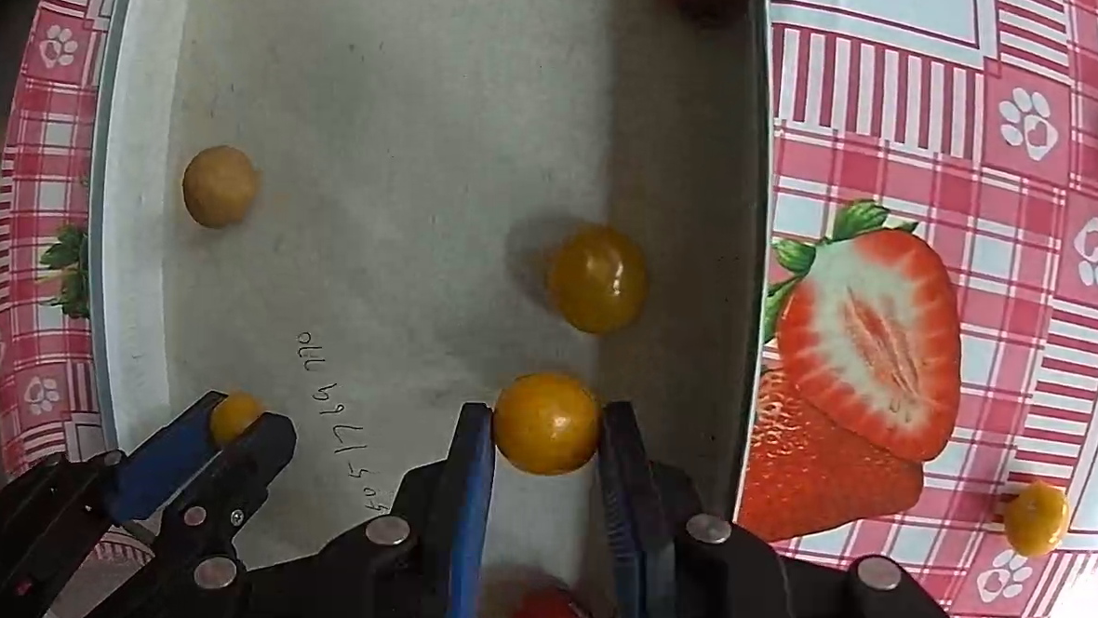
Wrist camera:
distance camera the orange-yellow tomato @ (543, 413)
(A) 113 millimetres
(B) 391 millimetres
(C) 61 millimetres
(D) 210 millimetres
A
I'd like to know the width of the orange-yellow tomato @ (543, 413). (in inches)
0.8 inches
